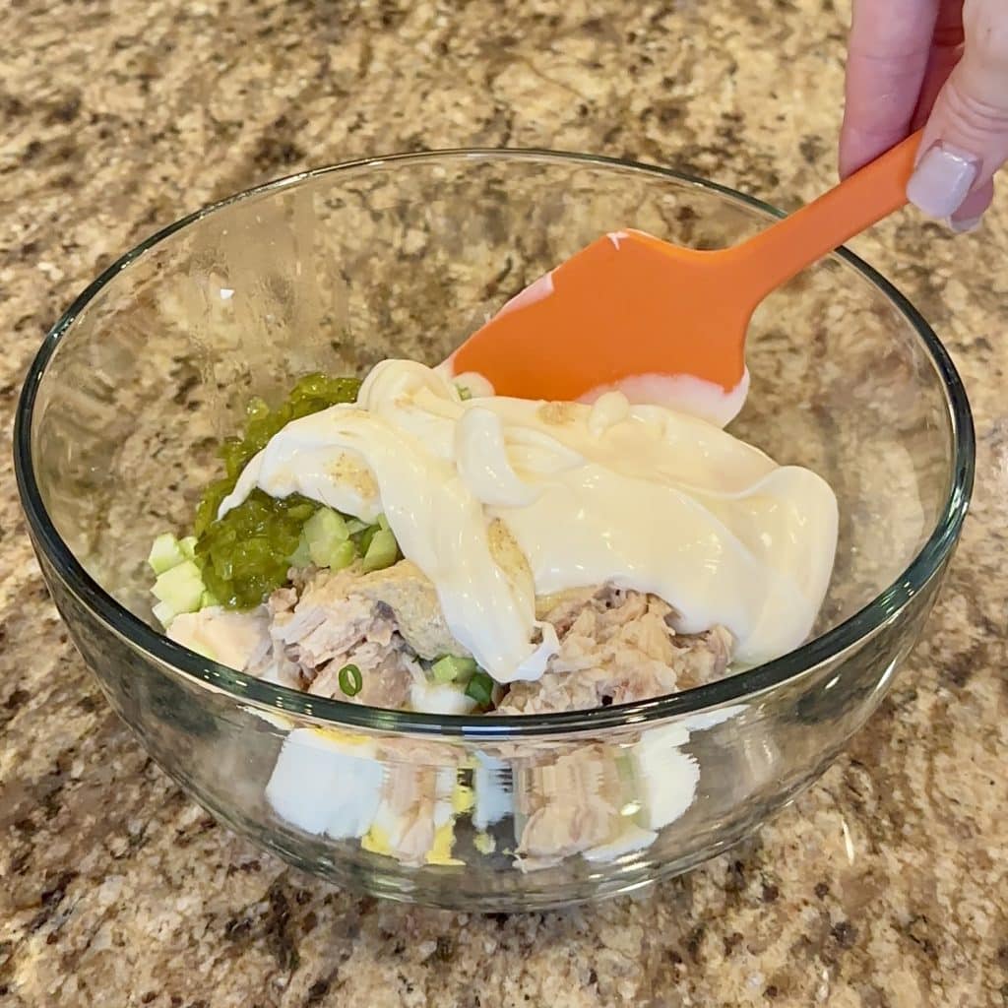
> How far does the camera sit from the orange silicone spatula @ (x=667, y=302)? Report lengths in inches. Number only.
17.8
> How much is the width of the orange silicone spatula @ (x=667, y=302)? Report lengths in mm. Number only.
51
